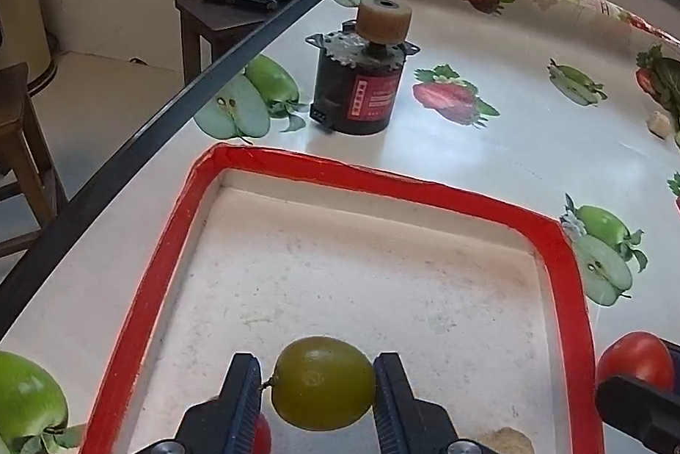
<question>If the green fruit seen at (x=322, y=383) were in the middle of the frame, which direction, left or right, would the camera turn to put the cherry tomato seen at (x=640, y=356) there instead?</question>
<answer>Right</answer>
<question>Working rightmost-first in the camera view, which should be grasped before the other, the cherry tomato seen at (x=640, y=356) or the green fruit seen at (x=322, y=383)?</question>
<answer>The cherry tomato</answer>
